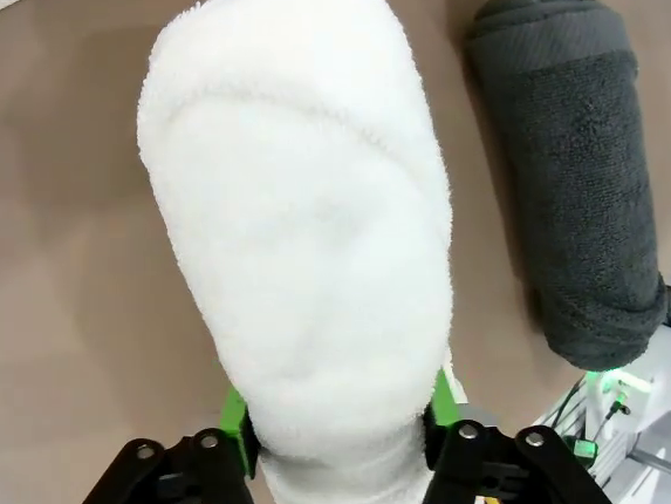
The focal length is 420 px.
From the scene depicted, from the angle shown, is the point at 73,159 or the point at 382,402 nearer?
the point at 382,402

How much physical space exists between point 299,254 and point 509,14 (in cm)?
15.1

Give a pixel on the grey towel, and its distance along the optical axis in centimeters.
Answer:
(577, 174), 16.6 centimeters

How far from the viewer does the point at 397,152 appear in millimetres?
83

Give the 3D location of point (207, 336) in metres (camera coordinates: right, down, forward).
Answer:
(-0.050, 0.033, 0.160)

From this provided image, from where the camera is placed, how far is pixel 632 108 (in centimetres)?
15.5

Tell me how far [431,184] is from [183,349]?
11.7 centimetres

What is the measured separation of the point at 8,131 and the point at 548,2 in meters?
0.225

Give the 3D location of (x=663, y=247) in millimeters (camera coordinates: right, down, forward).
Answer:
(319, -6, 325)

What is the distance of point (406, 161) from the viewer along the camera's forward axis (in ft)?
0.279

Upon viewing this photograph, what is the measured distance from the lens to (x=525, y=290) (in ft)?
0.767

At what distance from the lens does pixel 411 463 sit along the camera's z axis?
0.384ft

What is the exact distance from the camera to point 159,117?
0.078m

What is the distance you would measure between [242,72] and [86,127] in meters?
0.098

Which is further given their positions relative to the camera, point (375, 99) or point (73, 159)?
point (73, 159)

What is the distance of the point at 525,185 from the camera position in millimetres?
192

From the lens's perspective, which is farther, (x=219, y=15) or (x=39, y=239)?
(x=39, y=239)

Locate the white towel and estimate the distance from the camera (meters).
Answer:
(310, 235), 0.083 meters

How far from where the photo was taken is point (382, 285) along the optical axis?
91 millimetres
